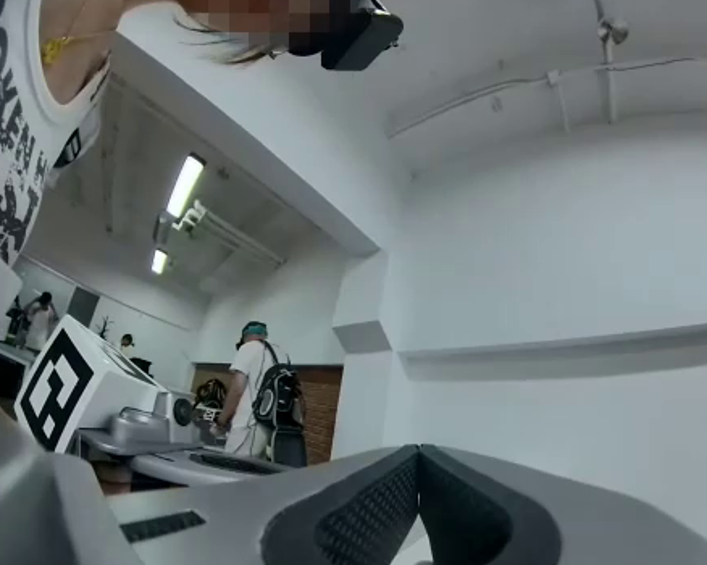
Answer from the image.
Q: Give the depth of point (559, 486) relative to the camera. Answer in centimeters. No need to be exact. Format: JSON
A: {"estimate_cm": 4}
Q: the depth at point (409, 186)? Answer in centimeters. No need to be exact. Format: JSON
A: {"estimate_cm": 241}
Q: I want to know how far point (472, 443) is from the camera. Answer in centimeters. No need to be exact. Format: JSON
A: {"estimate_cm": 103}
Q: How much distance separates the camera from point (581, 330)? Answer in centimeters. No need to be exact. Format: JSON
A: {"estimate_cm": 80}
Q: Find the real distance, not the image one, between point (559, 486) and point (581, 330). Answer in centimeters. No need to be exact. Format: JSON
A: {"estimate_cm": 125}
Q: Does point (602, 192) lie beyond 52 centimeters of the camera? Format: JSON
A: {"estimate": true}
